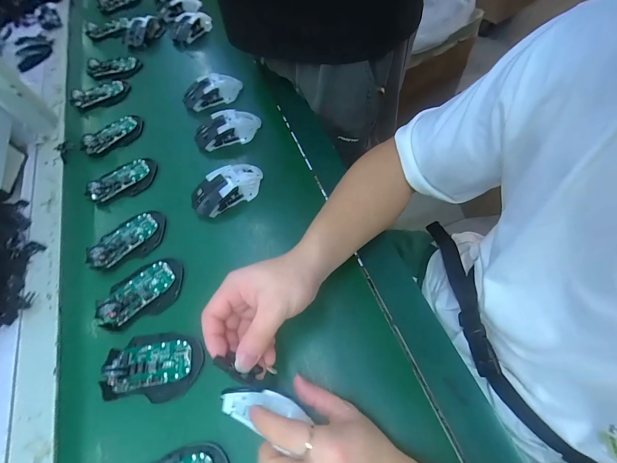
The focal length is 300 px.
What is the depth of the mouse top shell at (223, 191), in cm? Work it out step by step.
Endpoints: (192, 204), (262, 171)
Actual size ~ 12.0 cm
Apparent size = sqrt((262 - 192)**2 + (204 - 171)**2) = 77 px
Distance = focal length * actual size / apparent size = 300 * 12.0 / 77 = 46.8 cm
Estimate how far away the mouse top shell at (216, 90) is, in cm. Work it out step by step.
Endpoints: (183, 99), (242, 83)
Actual size ~ 12.0 cm
Apparent size = sqrt((242 - 183)**2 + (99 - 83)**2) = 61 px
Distance = focal length * actual size / apparent size = 300 * 12.0 / 61 = 59.0 cm
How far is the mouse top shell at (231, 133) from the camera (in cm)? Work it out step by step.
Endpoints: (194, 137), (261, 121)
Actual size ~ 12.1 cm
Apparent size = sqrt((261 - 194)**2 + (137 - 121)**2) = 69 px
Distance = focal length * actual size / apparent size = 300 * 12.1 / 69 = 52.6 cm
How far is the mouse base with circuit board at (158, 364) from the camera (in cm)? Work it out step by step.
Endpoints: (101, 367), (202, 367)
Actual size ~ 11.8 cm
Apparent size = 202 - 101 = 101 px
Distance = focal length * actual size / apparent size = 300 * 11.8 / 101 = 35.0 cm
